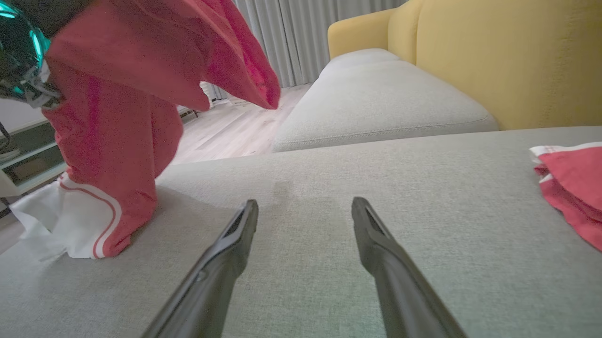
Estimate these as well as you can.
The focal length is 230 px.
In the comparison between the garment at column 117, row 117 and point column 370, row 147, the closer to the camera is the garment at column 117, row 117.
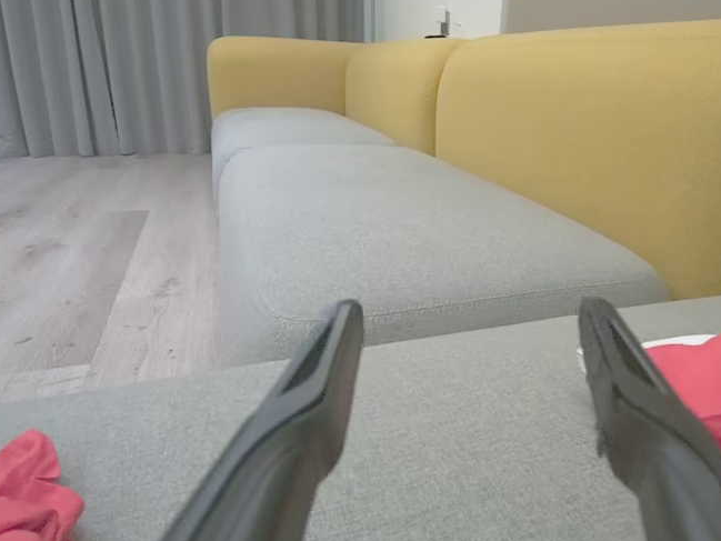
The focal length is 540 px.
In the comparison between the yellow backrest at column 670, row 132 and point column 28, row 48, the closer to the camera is the yellow backrest at column 670, row 132.
